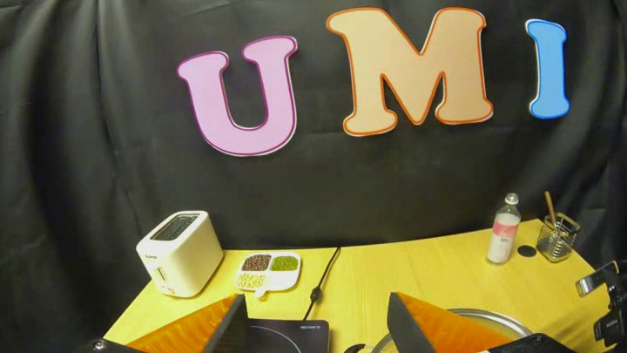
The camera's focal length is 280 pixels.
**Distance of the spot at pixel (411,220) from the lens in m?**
0.681 m

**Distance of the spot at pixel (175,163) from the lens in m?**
0.677 m

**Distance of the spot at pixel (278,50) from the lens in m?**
0.548 m

